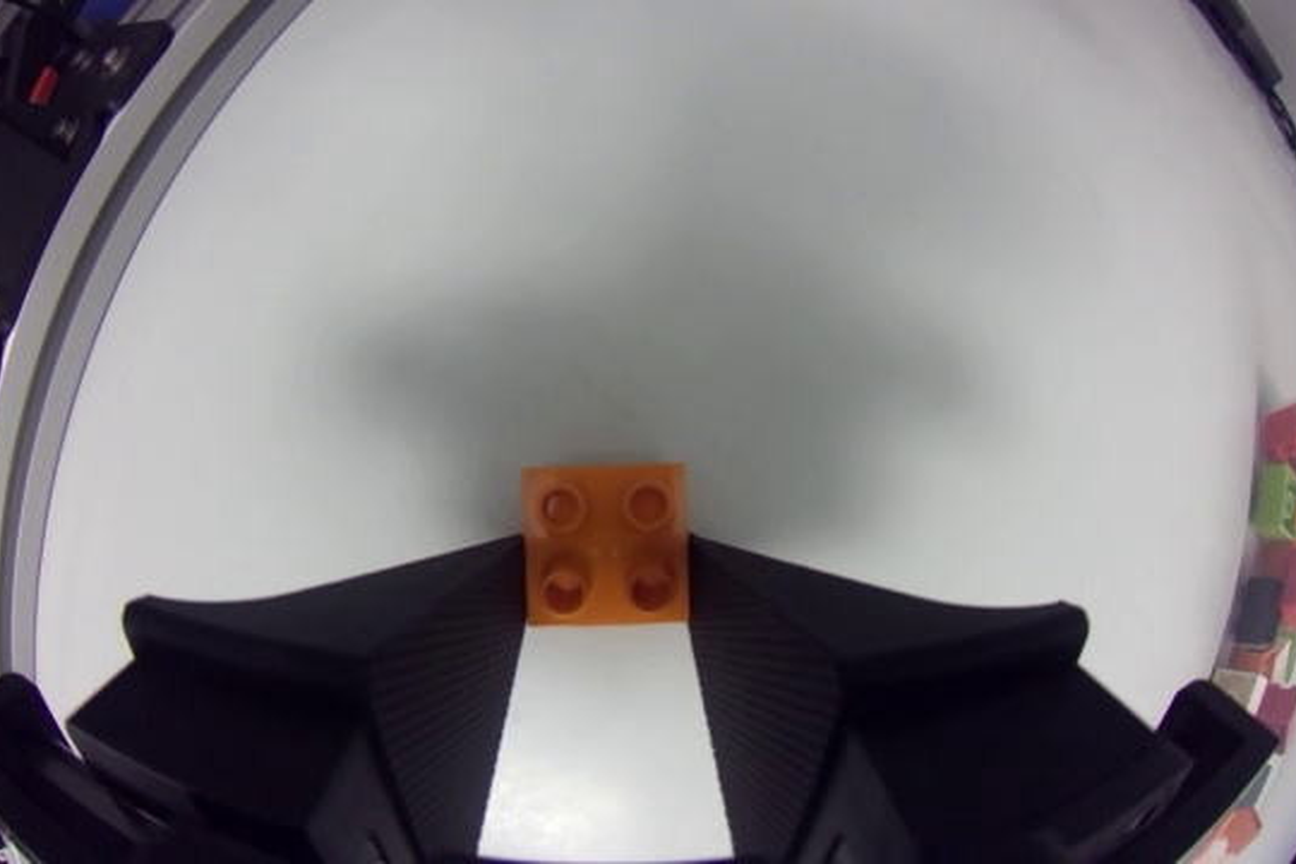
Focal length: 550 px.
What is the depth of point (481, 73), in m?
0.141
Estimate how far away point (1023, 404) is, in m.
0.126
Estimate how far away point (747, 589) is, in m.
0.065
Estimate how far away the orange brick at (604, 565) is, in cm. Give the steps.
Physical size ≈ 3.0 cm
Opposite edges: (603, 467), (606, 623)
Size in the image = √((606 − 603)² + (623 − 467)²) = 156 px
Depth = focal length × physical size / size in the image = 550 × 3.0 / 156 = 10.6 cm
